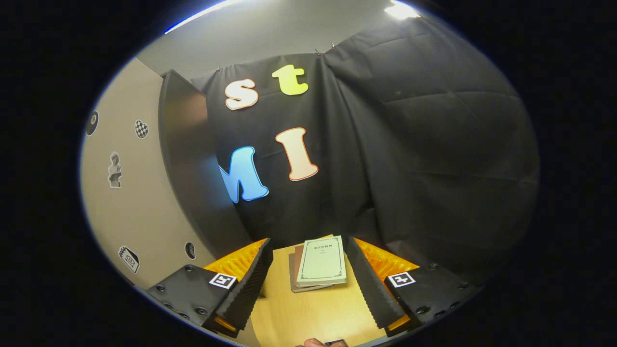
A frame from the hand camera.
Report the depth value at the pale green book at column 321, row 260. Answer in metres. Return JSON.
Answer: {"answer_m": 0.488}
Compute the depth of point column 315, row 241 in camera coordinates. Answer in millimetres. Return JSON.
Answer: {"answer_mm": 628}
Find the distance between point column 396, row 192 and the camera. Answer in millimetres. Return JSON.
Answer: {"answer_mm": 630}
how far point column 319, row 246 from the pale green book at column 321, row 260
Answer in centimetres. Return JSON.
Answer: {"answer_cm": 9.0}
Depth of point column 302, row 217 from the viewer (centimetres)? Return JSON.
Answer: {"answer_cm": 85.4}
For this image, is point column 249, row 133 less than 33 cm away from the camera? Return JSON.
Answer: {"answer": false}
